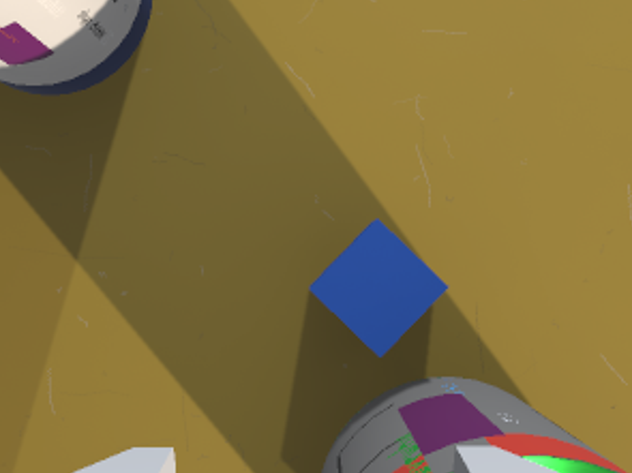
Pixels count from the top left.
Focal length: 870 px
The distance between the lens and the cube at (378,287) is 23.0 cm.
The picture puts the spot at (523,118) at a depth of 25.7 cm.
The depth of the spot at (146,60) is 25.8 cm.
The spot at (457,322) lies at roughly 25.6 cm from the camera.
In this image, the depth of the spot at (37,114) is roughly 25.7 cm.
